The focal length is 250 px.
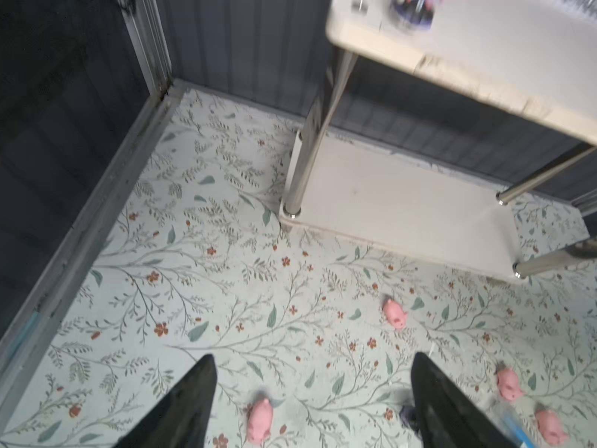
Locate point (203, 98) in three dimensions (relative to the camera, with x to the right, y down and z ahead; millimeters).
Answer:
(-208, -260, 571)

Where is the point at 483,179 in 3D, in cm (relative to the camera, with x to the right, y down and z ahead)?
(51.9, -11.8, 67.1)

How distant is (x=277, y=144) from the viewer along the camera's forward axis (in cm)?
56.0

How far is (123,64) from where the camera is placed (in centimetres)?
49.5

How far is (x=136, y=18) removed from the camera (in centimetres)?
48.6

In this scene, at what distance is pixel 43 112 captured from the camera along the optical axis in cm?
36.6

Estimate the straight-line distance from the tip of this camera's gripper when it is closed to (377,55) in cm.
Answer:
19.1

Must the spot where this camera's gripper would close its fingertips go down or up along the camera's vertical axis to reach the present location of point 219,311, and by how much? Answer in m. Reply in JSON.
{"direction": "down", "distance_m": 0.076}

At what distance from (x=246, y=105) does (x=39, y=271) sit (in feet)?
1.519

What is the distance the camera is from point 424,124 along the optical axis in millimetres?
594

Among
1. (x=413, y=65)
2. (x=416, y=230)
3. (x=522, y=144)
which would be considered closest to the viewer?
(x=413, y=65)

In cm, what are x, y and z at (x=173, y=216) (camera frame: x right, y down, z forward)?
(-21.4, -1.2, 44.9)

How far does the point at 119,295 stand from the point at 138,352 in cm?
8.3

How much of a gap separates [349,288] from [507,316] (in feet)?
1.138

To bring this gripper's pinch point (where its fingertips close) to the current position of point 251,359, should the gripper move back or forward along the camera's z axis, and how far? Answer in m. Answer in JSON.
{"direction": "forward", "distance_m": 0.288}

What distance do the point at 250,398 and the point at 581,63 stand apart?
20.62 inches

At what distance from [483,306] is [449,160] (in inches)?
14.72

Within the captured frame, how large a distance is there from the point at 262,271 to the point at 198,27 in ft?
1.530

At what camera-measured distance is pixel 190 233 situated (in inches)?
17.43

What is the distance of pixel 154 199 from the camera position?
0.456 meters

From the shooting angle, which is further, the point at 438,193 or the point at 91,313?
the point at 438,193

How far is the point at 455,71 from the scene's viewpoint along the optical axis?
0.576ft

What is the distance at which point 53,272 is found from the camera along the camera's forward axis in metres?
0.411

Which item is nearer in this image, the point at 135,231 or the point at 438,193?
the point at 135,231

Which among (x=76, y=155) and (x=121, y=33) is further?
(x=121, y=33)

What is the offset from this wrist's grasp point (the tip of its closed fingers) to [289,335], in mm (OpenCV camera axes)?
(-17, 115, 311)

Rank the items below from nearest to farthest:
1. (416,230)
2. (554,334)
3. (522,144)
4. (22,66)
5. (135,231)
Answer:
(22,66), (135,231), (416,230), (554,334), (522,144)
